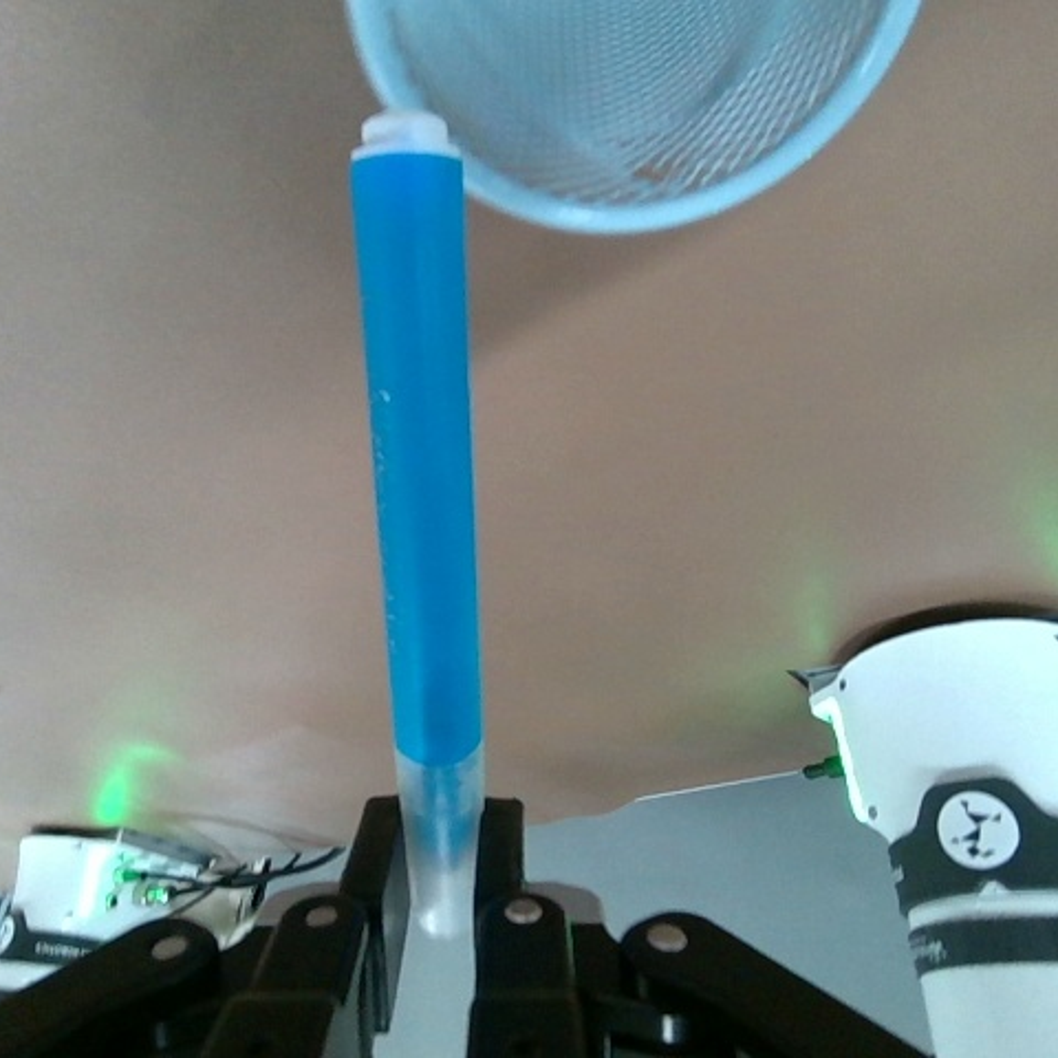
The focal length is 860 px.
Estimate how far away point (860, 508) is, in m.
0.407
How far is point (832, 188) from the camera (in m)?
0.265
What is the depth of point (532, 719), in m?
0.657
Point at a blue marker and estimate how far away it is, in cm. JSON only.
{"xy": [408, 170], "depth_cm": 11.1}
